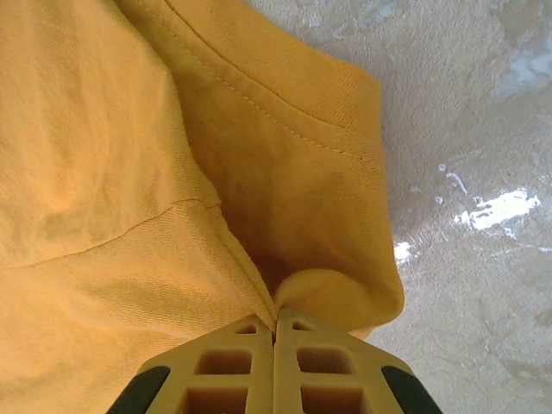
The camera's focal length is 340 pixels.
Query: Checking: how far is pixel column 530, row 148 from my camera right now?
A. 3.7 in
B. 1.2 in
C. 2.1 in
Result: A. 3.7 in
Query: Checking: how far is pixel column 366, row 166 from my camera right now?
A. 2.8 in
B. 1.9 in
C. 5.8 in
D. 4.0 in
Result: D. 4.0 in
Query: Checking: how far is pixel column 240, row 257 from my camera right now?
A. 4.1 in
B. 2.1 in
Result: A. 4.1 in
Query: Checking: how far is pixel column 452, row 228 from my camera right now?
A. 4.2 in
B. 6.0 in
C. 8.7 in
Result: A. 4.2 in
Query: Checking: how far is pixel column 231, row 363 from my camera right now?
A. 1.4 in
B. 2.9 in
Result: B. 2.9 in
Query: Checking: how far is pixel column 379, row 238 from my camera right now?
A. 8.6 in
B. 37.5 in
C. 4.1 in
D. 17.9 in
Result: C. 4.1 in
